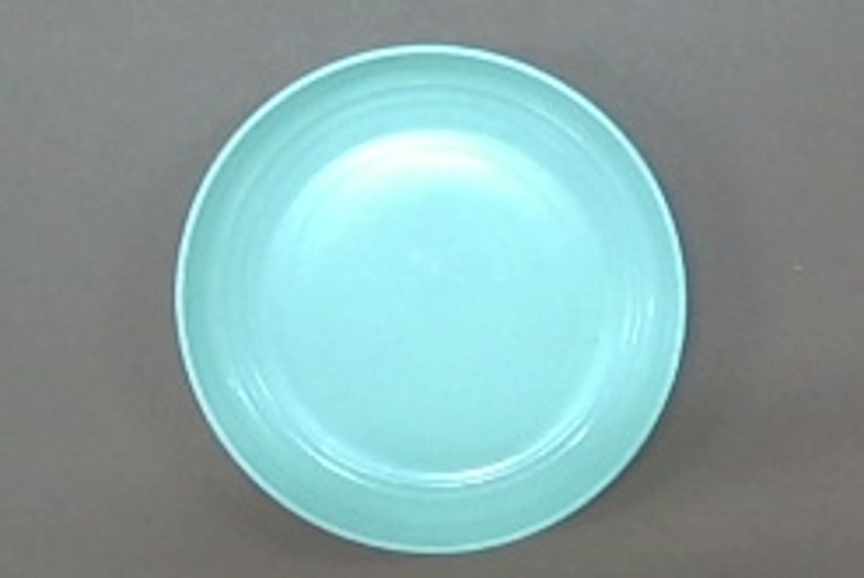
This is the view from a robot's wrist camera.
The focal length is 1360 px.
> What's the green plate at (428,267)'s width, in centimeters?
About 19.5 centimeters
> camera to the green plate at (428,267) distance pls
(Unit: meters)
About 0.542 meters
